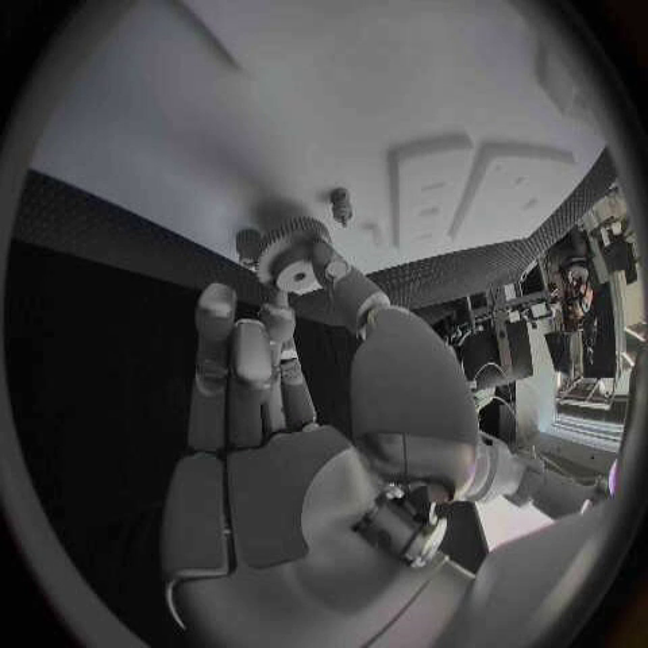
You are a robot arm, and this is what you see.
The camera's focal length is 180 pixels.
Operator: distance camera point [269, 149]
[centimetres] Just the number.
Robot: 7.7
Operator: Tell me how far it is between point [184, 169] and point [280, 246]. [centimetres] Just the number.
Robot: 7.3
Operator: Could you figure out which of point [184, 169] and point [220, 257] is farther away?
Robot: point [220, 257]
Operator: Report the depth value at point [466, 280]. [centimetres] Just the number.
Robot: 33.3
